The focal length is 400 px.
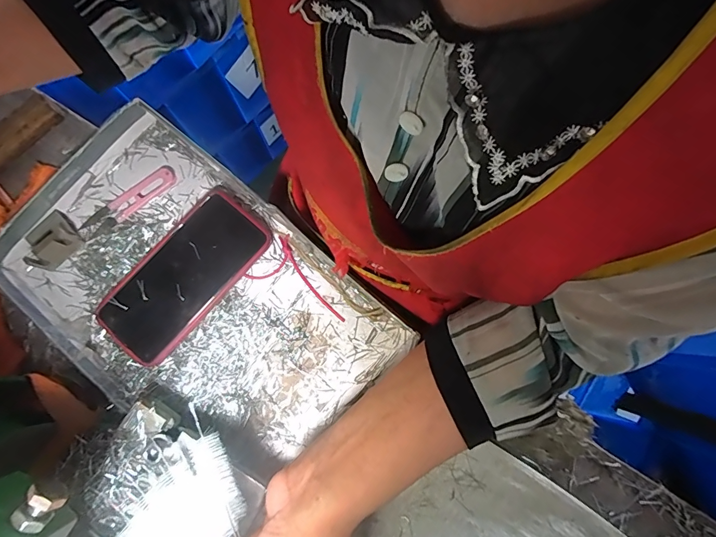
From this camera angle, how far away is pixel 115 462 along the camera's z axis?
0.924ft

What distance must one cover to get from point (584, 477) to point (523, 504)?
0.192 ft

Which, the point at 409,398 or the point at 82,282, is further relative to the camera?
the point at 82,282

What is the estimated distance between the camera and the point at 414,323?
34.2cm

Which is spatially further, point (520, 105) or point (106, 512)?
point (106, 512)

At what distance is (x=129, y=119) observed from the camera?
385 millimetres

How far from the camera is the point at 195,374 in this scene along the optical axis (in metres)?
0.354

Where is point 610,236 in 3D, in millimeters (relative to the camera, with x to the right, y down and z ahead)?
(105, -13, 171)

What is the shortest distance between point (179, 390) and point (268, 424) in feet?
0.273

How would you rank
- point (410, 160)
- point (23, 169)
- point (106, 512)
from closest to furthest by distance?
1. point (410, 160)
2. point (106, 512)
3. point (23, 169)

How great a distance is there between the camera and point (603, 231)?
17.2 centimetres

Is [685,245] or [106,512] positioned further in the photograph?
[106,512]

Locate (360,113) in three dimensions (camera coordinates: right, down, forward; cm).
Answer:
(0.1, -7.6, 19.8)

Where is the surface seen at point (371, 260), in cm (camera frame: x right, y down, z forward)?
(1.1, -0.7, 33.0)

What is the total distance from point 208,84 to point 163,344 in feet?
1.763

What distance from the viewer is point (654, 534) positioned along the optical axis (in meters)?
0.346

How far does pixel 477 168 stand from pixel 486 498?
0.303m

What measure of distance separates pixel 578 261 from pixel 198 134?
75.8 centimetres

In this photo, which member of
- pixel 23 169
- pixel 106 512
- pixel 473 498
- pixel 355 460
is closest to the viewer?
pixel 355 460

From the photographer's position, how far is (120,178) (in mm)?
394

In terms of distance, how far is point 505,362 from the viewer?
254 mm

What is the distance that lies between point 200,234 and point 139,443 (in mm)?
176

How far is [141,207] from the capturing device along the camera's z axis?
1.264 feet
